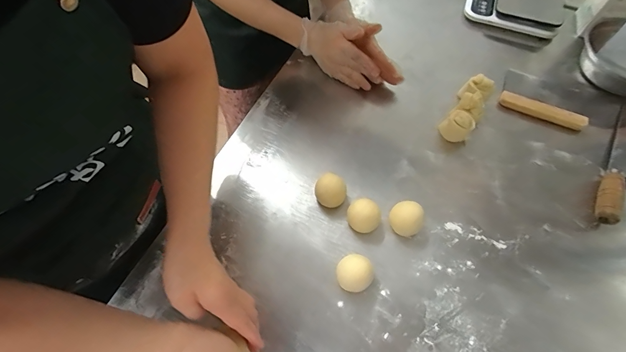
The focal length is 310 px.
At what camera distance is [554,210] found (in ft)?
1.596

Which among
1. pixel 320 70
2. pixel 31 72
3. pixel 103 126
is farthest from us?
pixel 320 70

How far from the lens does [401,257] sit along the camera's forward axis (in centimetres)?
45.6

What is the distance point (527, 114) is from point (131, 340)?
69.7 cm

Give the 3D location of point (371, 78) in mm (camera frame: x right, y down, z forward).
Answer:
(112, -185, 593)

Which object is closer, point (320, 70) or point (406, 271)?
point (406, 271)

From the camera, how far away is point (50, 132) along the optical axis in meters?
0.234

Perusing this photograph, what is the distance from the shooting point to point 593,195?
0.493 m

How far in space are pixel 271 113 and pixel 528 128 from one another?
48.9 cm

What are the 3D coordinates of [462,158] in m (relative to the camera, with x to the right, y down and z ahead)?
(0.261, -0.031, 0.543)

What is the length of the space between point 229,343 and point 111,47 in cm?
29.8

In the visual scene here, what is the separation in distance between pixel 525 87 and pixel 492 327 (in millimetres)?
464

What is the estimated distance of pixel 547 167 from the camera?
20.80 inches

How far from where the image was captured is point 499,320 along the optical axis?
413 mm

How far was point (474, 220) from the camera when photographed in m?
0.481

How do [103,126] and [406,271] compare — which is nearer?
[103,126]

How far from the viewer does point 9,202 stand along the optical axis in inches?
9.26

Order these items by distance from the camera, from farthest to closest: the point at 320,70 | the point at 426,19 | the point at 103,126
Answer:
the point at 426,19, the point at 320,70, the point at 103,126

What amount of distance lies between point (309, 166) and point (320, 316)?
0.237 meters

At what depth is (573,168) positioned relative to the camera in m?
0.520

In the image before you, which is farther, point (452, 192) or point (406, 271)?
point (452, 192)

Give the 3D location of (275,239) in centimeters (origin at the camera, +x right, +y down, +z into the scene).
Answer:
(-5.6, 9.6, 46.8)

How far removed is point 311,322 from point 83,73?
1.201 feet
